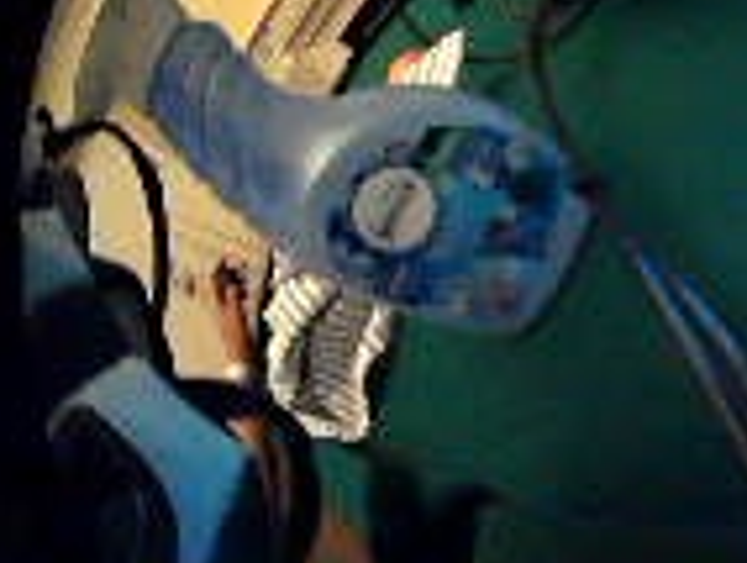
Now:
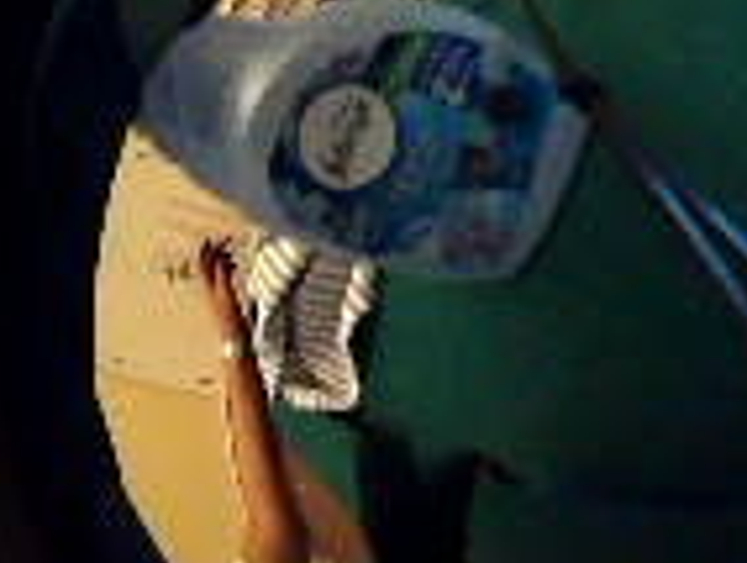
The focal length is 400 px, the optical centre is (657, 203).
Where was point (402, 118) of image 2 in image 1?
[441, 197]
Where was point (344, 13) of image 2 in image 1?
[394, 104]
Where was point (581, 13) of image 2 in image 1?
[591, 97]
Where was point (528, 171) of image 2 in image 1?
[542, 242]
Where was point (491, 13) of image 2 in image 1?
[513, 99]
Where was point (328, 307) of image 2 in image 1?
[345, 344]
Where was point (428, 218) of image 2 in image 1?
[457, 278]
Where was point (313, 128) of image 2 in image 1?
[366, 201]
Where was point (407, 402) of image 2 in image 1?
[416, 438]
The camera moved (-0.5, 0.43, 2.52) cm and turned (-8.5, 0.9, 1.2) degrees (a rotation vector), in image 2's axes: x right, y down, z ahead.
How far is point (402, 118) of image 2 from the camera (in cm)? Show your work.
In image 1: (441, 197)
Lens distortion: too large to triangulate
Estimated depth ≈ 10.2 cm
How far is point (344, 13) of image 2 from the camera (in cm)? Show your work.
In image 1: (394, 104)
Lens distortion: too large to triangulate
Estimated depth ≈ 8.3 cm
